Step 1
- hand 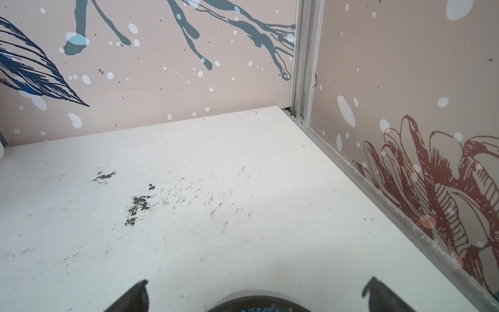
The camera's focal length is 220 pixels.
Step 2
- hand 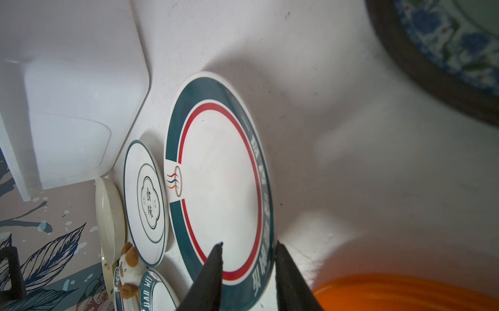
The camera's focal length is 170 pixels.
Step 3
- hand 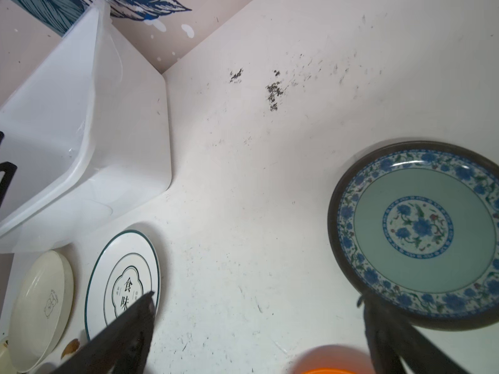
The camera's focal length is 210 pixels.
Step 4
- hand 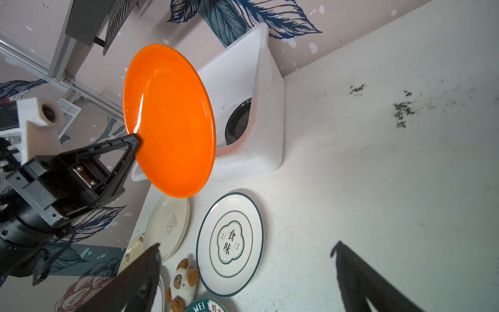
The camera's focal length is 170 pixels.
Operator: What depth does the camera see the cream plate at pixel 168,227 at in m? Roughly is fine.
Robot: About 0.52 metres from the camera.
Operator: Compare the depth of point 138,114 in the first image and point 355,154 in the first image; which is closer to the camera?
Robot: point 355,154 in the first image
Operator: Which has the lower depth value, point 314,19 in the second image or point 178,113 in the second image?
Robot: Point 314,19 in the second image is closer to the camera.
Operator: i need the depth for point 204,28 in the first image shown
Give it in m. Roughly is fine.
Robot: I'd estimate 0.42 metres.
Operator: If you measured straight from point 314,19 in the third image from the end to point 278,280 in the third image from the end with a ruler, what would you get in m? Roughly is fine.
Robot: Roughly 0.13 metres.
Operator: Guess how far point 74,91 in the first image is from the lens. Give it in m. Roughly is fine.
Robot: I'd estimate 0.41 metres.
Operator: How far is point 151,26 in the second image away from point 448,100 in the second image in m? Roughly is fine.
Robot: ~0.32 metres
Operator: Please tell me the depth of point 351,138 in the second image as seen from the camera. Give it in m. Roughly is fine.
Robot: Approximately 0.09 metres.
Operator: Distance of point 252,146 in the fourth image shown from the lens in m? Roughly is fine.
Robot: I'd say 0.29 metres.
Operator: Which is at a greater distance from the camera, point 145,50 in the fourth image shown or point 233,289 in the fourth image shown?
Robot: Point 233,289 in the fourth image shown is further away.
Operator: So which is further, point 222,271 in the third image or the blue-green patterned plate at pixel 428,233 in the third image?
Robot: It would be point 222,271 in the third image.
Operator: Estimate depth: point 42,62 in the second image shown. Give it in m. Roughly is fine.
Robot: Around 0.17 metres.
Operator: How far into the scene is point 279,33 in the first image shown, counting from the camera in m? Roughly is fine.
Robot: The depth is 0.45 metres.
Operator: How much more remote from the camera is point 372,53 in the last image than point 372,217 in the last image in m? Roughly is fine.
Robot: by 0.11 metres
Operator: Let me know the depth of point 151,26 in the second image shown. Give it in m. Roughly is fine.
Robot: Maybe 0.25 metres.
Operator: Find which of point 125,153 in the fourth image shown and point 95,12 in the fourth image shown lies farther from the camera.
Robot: It would be point 95,12 in the fourth image shown.
